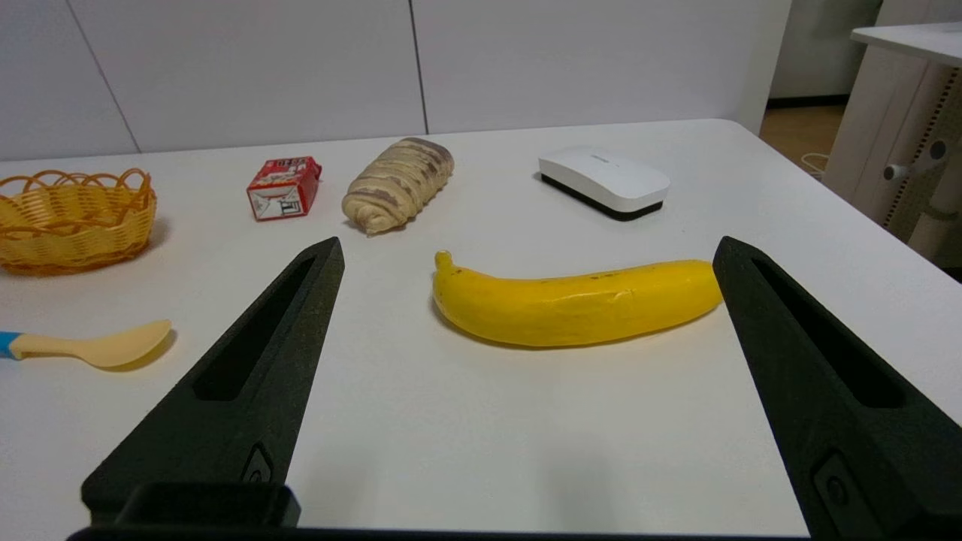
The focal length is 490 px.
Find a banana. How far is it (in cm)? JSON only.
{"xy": [573, 310], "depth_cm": 27.9}
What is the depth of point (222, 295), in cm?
36.8
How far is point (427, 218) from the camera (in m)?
0.45
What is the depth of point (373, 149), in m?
0.62
